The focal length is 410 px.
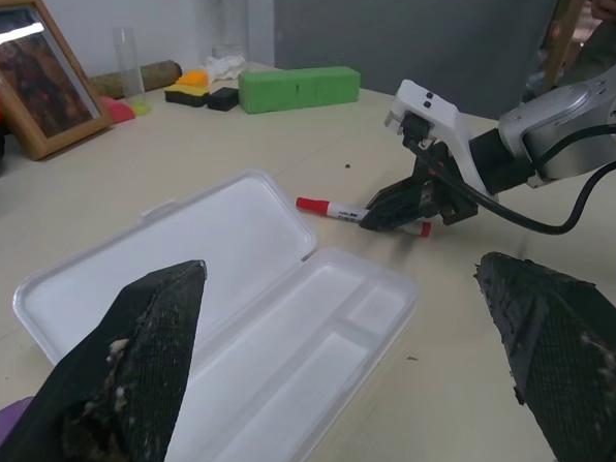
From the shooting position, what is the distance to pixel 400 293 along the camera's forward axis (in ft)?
1.019

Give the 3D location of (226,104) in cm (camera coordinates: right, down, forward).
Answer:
(-13.1, -20.5, 66.9)

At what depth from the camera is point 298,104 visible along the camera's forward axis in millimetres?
679

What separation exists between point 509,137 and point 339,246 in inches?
6.17

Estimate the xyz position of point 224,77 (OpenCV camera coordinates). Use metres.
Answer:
(-0.164, -0.306, 0.816)

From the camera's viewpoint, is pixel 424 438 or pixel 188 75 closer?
pixel 424 438

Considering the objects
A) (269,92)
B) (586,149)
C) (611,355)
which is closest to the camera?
(611,355)

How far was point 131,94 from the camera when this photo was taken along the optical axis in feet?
2.102

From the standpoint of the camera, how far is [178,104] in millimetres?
695

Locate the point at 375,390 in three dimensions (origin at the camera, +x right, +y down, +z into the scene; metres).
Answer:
(0.041, 0.096, 0.244)

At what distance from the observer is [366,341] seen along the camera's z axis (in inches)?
10.67

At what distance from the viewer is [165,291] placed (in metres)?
0.078

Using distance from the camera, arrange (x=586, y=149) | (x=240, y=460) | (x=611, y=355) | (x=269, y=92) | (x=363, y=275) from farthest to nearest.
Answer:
(x=269, y=92), (x=363, y=275), (x=586, y=149), (x=240, y=460), (x=611, y=355)

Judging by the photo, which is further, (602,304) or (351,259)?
(351,259)

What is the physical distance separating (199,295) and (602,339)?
81mm

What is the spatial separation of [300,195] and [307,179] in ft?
0.132

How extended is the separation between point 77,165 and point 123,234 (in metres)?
0.294

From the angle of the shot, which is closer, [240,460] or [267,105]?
[240,460]

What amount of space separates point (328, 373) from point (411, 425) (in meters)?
0.056

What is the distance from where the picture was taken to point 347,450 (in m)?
0.215

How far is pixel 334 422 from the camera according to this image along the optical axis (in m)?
0.227

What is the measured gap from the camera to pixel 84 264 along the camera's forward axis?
0.245 metres

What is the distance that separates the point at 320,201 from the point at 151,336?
0.340m
